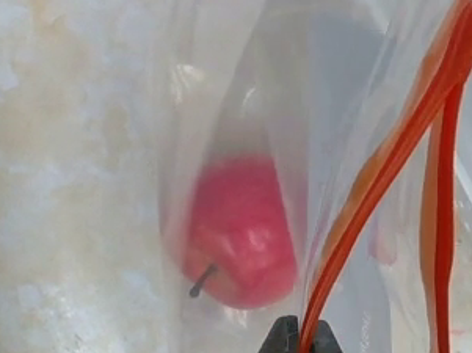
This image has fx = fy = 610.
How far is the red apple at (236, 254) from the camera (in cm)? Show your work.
Physical span ≈ 7.7 cm
Edges: (217, 164), (248, 308)
Apparent span = √((248 - 217)² + (308 - 164)²) = 147 px
Distance from the camera = focal length × physical span / apparent span = 610 × 7.7 / 147 = 32.0 cm
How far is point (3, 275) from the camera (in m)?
0.369
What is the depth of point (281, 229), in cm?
29.8
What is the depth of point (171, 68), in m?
0.356
